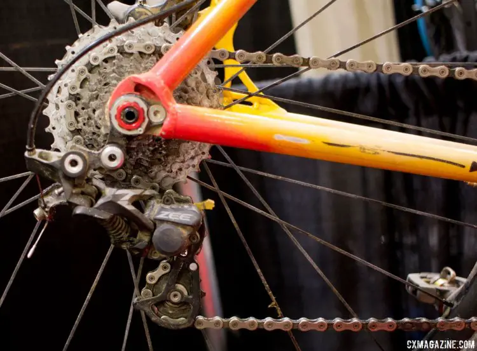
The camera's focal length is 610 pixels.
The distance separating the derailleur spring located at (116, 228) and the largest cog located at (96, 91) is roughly 0.104m.
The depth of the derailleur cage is 0.443m.
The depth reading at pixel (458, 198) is 0.579m.
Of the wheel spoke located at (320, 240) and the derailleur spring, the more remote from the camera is the wheel spoke.
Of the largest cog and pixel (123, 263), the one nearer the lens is the largest cog.
